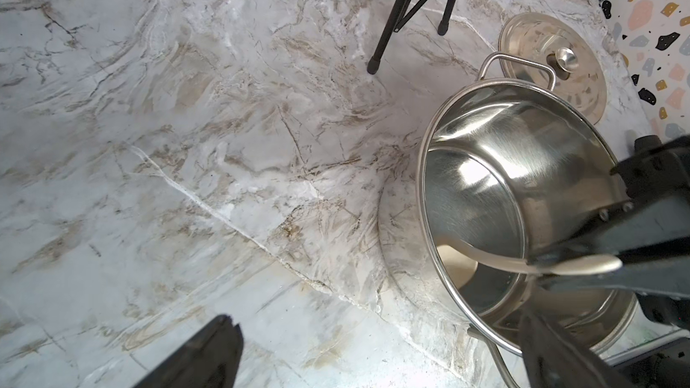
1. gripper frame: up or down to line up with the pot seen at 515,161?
down
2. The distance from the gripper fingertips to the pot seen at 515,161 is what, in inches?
16.1
